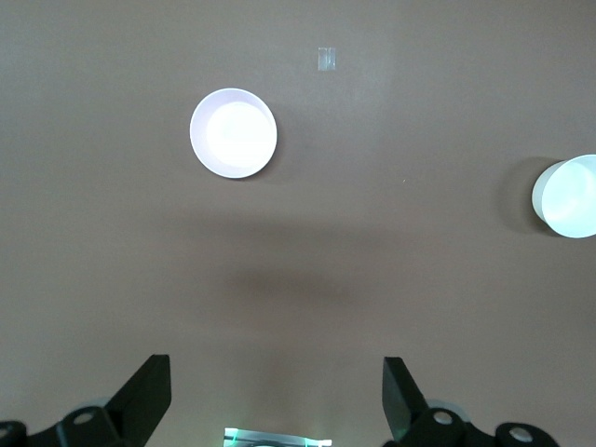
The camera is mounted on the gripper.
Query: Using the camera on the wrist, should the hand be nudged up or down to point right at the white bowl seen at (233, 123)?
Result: Up.
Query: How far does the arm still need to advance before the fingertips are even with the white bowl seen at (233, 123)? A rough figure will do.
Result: Approx. 38cm.
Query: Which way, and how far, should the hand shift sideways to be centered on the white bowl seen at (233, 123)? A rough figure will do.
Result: Left: 9cm.
